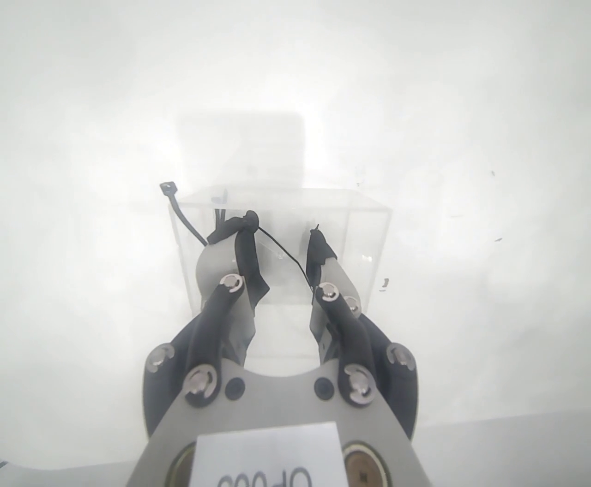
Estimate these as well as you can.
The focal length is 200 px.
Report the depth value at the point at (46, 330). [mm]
174 millimeters
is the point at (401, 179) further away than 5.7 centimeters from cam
yes
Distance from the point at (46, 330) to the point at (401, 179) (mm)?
298 millimeters
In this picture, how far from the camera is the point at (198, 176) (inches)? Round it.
5 inches
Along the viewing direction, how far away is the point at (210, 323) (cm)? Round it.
8 centimeters
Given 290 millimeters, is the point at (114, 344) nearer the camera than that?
yes
